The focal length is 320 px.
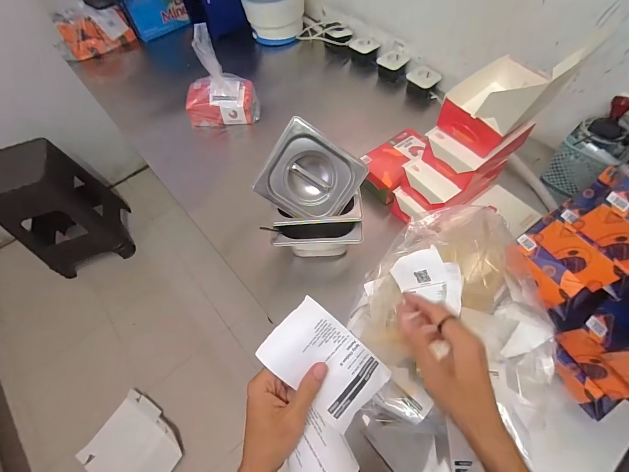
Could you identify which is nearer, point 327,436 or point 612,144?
point 327,436

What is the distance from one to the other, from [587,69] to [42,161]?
1.765 meters

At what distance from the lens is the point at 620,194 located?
0.435 m

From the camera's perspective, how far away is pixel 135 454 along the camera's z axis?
118.6 centimetres

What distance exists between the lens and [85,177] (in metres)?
1.508

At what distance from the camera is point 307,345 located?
0.324m

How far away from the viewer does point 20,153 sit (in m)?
1.258

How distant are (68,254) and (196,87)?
1.240 m

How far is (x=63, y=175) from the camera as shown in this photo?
138.9 centimetres

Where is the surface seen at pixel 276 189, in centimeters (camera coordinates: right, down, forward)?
(-7.4, -9.2, 63.6)

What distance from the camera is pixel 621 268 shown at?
1.458ft

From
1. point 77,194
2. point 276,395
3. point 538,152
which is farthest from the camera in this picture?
point 77,194

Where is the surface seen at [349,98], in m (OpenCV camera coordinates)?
(0.133, -0.525, 1.234)

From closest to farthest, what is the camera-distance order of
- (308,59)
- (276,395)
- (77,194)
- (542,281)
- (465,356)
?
(465,356)
(276,395)
(542,281)
(308,59)
(77,194)

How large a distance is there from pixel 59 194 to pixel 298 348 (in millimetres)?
1559

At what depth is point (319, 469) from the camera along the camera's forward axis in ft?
0.942

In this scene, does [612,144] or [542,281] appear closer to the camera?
[542,281]

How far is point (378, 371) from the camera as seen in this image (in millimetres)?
327

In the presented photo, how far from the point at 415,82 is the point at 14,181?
1.477 metres

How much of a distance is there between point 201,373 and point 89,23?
135.5 cm

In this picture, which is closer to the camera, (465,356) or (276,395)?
(465,356)

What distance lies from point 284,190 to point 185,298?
0.990 meters

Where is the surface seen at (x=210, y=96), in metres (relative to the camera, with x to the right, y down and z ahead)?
(-0.292, -0.389, 0.904)
